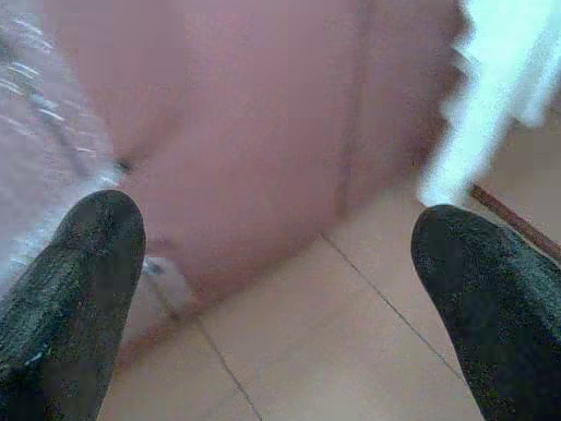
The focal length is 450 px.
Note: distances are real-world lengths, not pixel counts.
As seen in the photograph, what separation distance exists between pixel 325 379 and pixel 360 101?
18.55 inches

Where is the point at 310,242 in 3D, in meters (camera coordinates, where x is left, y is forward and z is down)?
(-0.059, 0.882, 0.064)

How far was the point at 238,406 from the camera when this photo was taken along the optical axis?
2.512 feet

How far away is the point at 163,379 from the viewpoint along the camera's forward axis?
795mm

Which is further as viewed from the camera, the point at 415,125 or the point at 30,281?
the point at 415,125

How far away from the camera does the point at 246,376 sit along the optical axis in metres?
0.786

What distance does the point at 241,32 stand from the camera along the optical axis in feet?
1.365

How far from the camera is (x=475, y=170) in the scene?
0.799 metres

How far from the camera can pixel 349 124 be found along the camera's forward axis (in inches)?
26.95

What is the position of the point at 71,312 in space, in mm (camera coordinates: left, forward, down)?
(30, 63, 15)

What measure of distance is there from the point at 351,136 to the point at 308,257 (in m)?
0.266

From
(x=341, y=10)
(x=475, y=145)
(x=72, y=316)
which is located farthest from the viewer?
(x=475, y=145)

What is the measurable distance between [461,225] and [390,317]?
0.754 metres

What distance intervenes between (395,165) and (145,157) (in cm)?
56.9

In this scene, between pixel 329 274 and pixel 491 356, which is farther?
pixel 329 274

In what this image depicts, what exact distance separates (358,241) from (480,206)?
0.821 feet

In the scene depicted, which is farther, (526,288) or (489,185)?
(489,185)

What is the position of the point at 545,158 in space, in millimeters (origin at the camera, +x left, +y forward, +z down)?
(-528, 901, -104)

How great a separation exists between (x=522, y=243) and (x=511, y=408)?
0.027 metres

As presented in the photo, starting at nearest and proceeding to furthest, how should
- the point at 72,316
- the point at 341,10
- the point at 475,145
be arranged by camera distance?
the point at 72,316, the point at 341,10, the point at 475,145

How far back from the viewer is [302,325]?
81.4 centimetres

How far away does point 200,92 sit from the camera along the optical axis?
0.435 metres

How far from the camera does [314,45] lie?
49.6 centimetres
